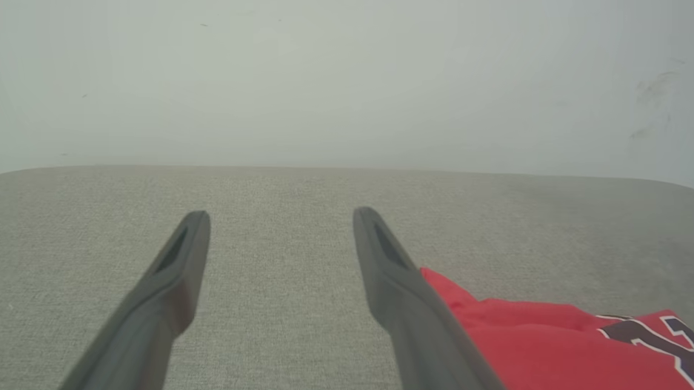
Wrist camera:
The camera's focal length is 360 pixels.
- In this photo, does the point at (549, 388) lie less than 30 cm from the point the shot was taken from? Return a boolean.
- true
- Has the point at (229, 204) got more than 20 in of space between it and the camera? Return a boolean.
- false
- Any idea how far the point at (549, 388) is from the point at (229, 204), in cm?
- roughly 31.6 cm
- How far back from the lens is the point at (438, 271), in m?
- roughly 0.335 m
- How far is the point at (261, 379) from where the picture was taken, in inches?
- roughly 8.9 in
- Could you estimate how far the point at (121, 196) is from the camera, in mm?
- roughly 384 mm
